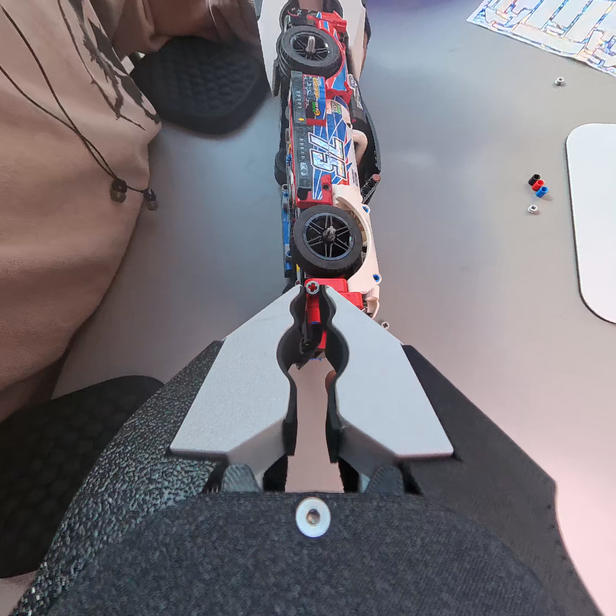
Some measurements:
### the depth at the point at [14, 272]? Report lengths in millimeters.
approx. 220 millimeters

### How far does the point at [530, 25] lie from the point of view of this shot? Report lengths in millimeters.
approx. 371 millimeters

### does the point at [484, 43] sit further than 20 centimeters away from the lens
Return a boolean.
true

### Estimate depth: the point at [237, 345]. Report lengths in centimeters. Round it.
approx. 9 centimeters

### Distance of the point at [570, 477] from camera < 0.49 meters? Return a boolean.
true

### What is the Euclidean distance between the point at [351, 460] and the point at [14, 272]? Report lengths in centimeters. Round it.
approx. 28 centimeters

